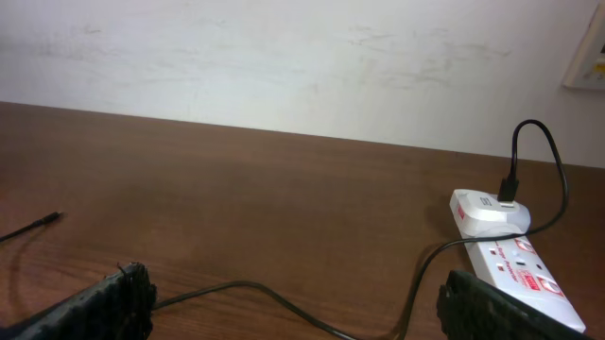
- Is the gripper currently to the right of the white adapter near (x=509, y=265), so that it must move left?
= No.
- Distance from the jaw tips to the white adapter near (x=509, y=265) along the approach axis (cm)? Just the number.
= 16.3
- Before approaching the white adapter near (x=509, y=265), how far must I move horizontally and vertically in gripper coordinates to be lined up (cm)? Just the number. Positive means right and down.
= [20.6, 14.1]
